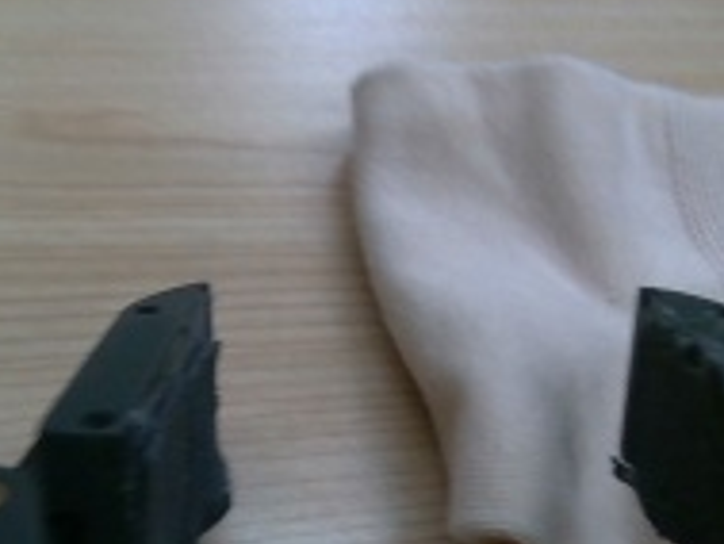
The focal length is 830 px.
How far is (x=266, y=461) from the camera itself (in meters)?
0.116

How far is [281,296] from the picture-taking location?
0.437 feet

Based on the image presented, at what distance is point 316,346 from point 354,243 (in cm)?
2.2

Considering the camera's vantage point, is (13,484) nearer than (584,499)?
Yes

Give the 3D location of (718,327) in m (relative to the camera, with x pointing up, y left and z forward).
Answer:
(-0.006, -0.037, 0.086)

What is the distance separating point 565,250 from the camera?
0.413 feet

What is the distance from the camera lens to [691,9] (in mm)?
204

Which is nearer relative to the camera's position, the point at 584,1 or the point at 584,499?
the point at 584,499

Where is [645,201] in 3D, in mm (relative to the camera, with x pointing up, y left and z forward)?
(11, -44, 131)

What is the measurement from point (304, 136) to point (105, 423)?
0.094m

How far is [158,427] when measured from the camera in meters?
0.071

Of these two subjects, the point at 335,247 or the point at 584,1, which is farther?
the point at 584,1

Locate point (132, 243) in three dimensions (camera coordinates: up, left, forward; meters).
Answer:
(0.004, 0.037, 0.134)

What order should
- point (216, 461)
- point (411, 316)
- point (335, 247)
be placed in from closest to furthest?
1. point (216, 461)
2. point (411, 316)
3. point (335, 247)

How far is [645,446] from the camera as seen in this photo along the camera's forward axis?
92 millimetres

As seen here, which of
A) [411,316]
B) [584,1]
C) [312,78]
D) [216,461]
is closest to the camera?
[216,461]

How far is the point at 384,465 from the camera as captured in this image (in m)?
0.119

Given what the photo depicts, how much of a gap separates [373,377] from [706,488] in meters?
0.058

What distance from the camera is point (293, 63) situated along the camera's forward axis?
166mm

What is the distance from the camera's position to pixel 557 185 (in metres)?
0.129

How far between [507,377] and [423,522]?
25 millimetres

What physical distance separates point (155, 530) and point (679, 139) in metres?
0.106

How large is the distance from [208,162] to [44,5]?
0.165 ft
